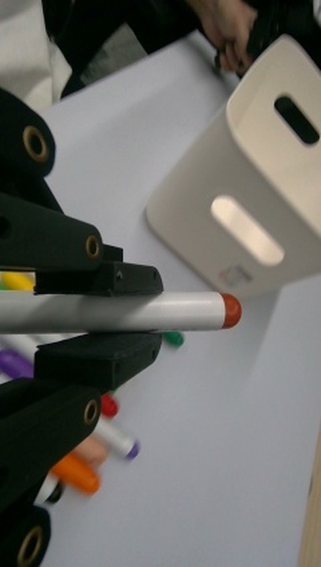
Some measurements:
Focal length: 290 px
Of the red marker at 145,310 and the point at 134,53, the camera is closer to the red marker at 145,310.
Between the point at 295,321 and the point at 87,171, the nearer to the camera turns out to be the point at 87,171.
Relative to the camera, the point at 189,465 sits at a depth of 26.9 centimeters.
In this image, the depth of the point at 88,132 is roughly 33.2 centimeters.
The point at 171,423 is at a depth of 27.3 centimeters.
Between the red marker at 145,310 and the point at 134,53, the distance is 184.8 centimeters.
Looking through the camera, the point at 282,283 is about 29.2 centimeters away.
